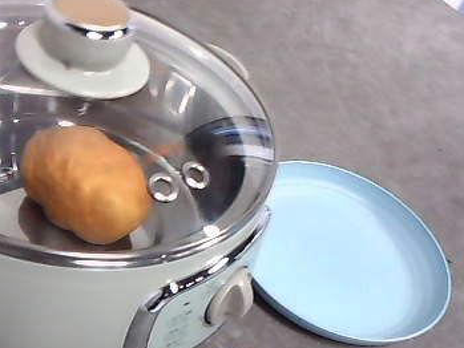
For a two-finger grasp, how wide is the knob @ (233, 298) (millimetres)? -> 34 mm.
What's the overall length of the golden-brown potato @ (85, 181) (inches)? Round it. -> 4 in.
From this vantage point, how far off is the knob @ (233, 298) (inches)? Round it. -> 14 in.
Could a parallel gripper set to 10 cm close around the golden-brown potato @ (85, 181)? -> Yes.
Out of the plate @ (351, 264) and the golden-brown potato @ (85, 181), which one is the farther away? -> The plate.
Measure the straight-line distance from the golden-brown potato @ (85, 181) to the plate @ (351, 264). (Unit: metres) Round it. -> 0.26 m.
